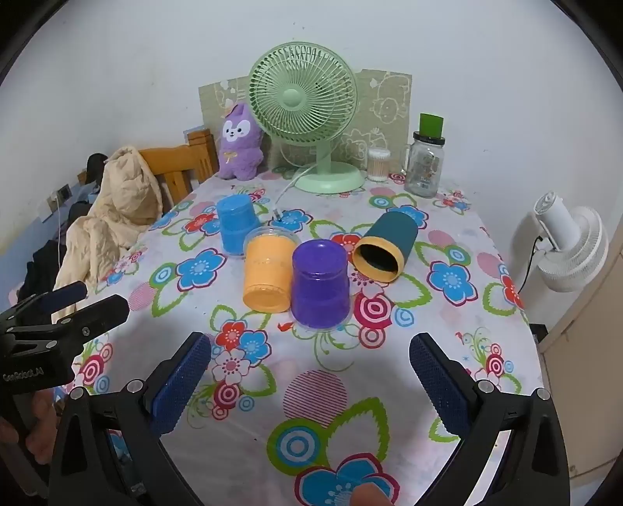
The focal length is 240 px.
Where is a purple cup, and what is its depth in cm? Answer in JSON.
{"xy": [319, 286], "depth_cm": 22.1}
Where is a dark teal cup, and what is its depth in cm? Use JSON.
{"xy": [388, 248], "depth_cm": 27.3}
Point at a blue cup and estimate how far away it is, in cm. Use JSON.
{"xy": [236, 225], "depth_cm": 32.5}
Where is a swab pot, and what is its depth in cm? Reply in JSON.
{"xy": [378, 163], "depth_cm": 52.6}
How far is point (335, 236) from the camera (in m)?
0.39
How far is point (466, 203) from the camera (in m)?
0.47
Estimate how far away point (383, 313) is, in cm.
26.9
